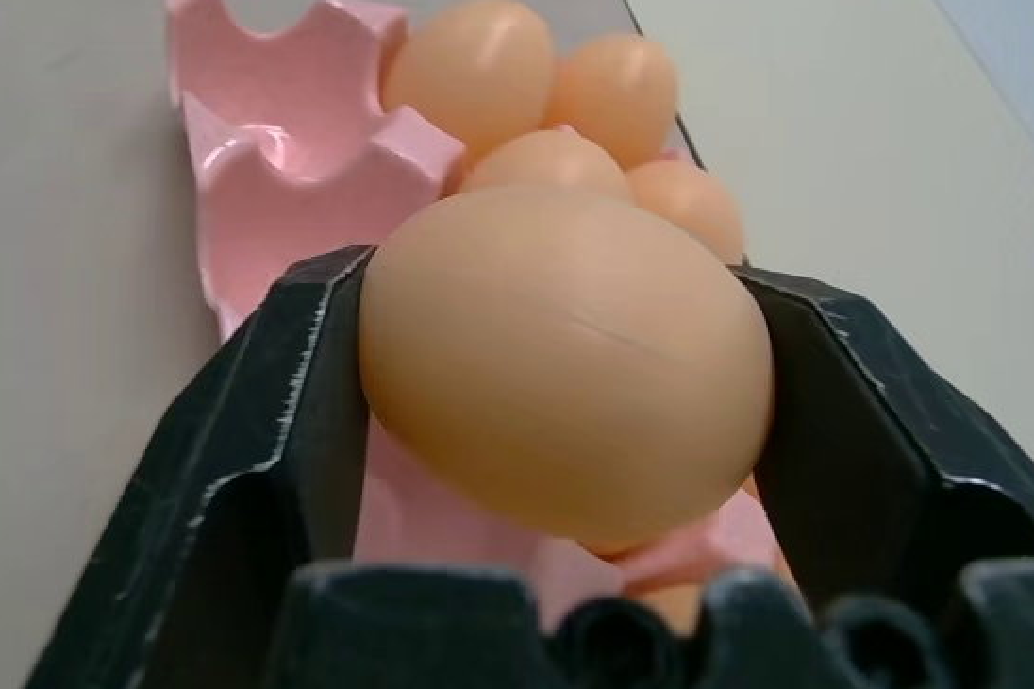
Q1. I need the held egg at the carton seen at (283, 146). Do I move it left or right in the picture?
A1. Left

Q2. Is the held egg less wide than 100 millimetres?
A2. Yes

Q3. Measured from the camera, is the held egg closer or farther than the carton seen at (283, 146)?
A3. Closer

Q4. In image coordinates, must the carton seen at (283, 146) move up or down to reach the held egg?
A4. Down

